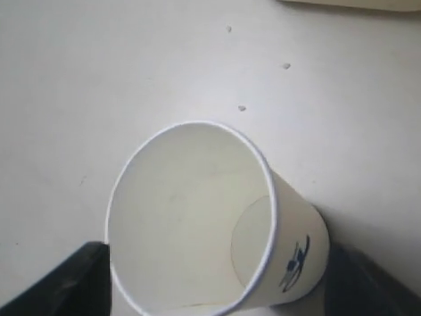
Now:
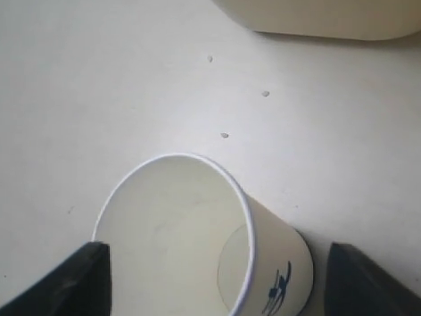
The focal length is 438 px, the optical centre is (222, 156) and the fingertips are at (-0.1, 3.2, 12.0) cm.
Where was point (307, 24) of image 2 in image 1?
out of view
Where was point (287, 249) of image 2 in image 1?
[305, 224]
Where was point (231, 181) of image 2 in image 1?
[254, 150]
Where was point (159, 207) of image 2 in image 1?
[175, 176]
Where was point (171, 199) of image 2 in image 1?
[189, 168]
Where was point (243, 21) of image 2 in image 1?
out of view
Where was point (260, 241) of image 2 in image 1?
[282, 215]
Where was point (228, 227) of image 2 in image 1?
[247, 197]
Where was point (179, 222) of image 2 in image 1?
[196, 193]
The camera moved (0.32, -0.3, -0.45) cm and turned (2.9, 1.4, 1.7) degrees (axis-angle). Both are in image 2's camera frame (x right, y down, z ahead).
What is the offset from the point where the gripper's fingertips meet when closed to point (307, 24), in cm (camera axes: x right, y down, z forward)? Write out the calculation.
Same point in image 1: out of view, so can't triangulate
Estimated depth ≈ 24.1 cm
Right of the camera = (x − centre x) × depth / focal length = (307 − 222) × 24.1 / 438 = 4.7 cm
Down from the camera = (y − centre y) × depth / focal length = (24 − 156) × 24.1 / 438 = -7.3 cm
Offset = (right, down, depth) − fingertips = (4.7, -7.3, 24.1) − (-0.1, 3.2, 12.0) = (4.8, -10.5, 12.1) cm
Would the fingertips close on that exact spot? no
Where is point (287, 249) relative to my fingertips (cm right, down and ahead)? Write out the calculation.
Same point in image 1: (305, 224)
Lens distortion: small
With the camera's turn undone = (305, 224) rotated by (-2.9, -1.4, -1.7) degrees = (297, 244)
Shift in x = 297 − 287 = 10 px
Pixels from centre = 297 − 222 = 75 px
Depth = (focal length × move right − pixels from centre × move ahead) / shift = (438 × 0.32 − 75 × (-0.45)) / 10 = (140.16 − (-33.75)) / 10 = 173.91 / 10 = 17.4 cm
Right of the camera = (x − centre x) × depth / focal length = (287 − 222) × 17.4 / 438 = 2.6 cm
Down from the camera = (y − centre y) × depth / focal length = (249 − 156) × 17.4 / 438 = 3.7 cm
Offset = (right, down, depth) − fingertips = (2.6, 3.7, 17.4) − (-0.1, 3.2, 12.0) = (2.7, 0.5, 5.4) cm
Would the fingertips close on that exact spot? no
